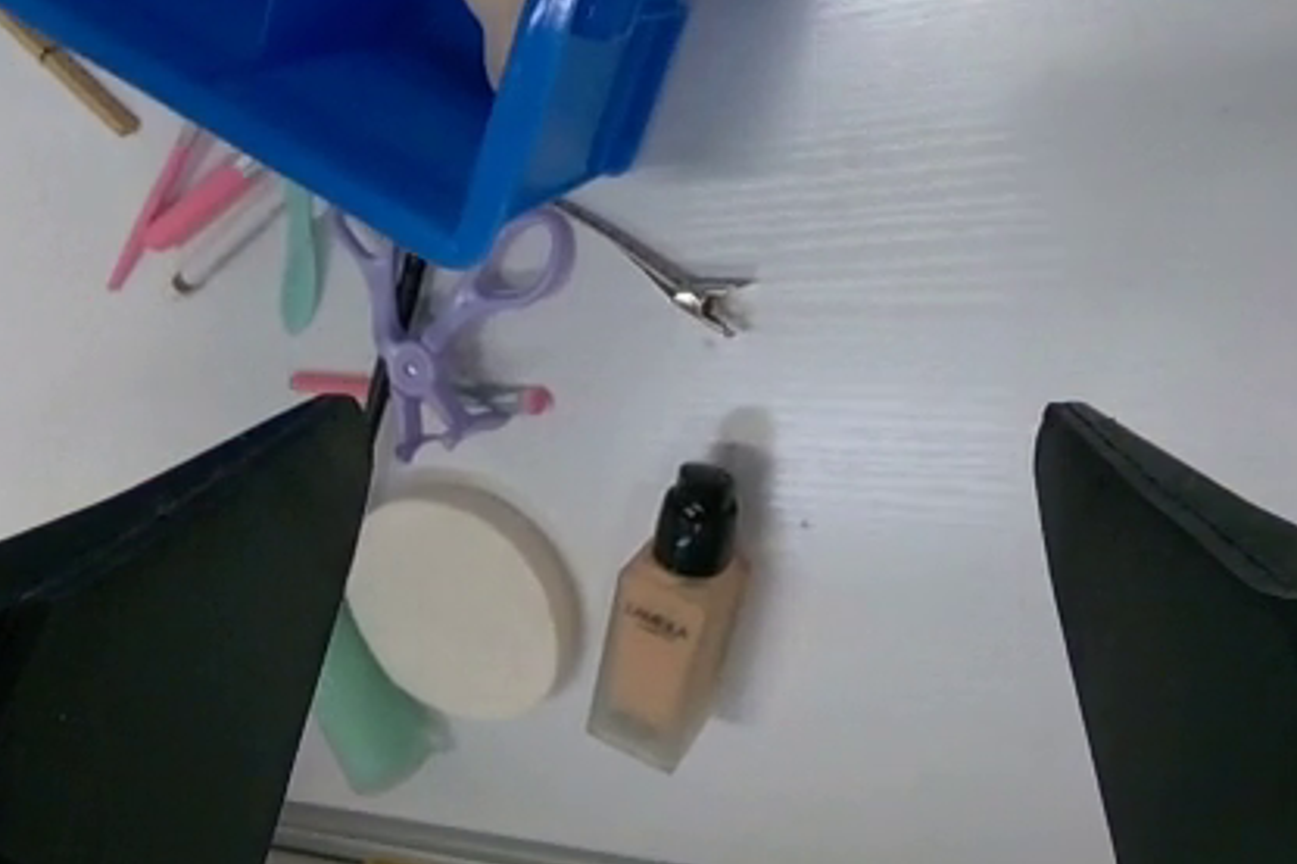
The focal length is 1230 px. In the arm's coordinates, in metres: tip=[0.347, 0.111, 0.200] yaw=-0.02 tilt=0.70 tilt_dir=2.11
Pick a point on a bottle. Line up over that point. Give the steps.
Bottle: pixel (678, 591)
Spot straight below the gripper: (1021, 150)
Offset right in the picture ≈ -0.085 m
Offset up in the picture ≈ -0.133 m
Picture right, in the arm's axes = (cos(yaw), sin(yaw)) = (cos(-0.02), sin(-0.02)) = (1.000, -0.020)
Picture up, in the arm's axes = (-sin(yaw), cos(yaw)) = (0.020, 1.000)
Move = offset right × picture right + offset up × picture up = -0.085 × (1.000, -0.020) + (-0.133) × (0.020, 1.000) = (-0.088, -0.131) m
New position = tip + move = (0.347, 0.111) + (-0.088, -0.131) = (0.259, -0.020) m
Distance to move = √((-0.088)² + (-0.131)²) = 0.158 m
Already lined up (within 0.02 m)? 0.158 ≥ 0.02, so no
